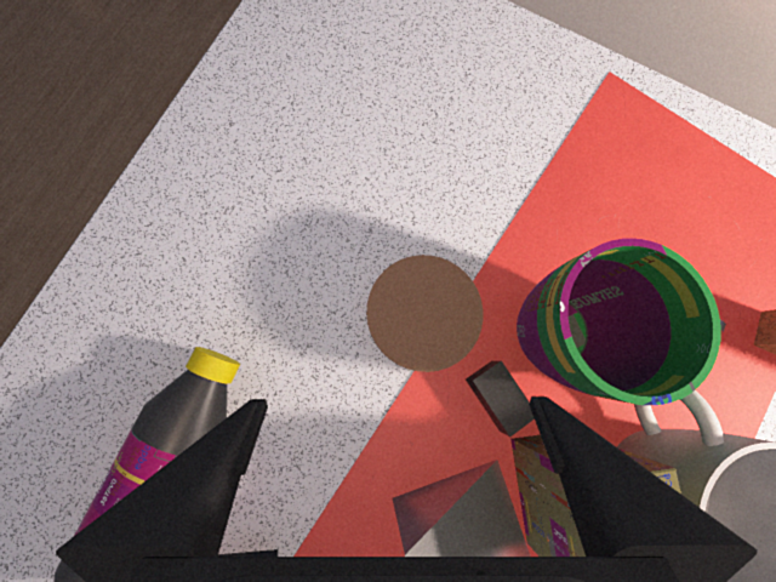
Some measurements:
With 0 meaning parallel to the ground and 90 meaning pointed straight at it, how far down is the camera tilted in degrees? 79
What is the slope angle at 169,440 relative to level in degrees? 12
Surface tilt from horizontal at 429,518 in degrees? 90
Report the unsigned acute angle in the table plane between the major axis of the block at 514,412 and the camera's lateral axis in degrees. 57
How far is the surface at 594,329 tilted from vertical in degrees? 22
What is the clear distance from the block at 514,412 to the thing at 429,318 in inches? 0.5
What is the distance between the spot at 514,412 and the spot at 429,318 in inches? 3.4
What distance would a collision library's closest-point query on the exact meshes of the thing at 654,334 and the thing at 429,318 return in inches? 0.9
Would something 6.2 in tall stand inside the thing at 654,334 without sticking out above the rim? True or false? False.
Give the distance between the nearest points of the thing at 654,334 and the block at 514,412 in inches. 0.6
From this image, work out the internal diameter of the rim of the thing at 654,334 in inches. 3.1
